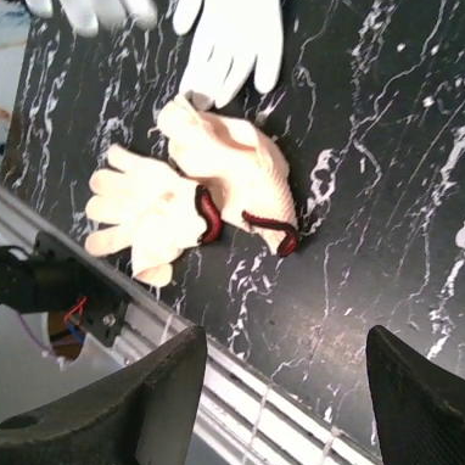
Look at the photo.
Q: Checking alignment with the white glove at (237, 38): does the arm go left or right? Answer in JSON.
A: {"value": "left"}
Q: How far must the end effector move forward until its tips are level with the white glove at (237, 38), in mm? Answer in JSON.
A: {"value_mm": 359}
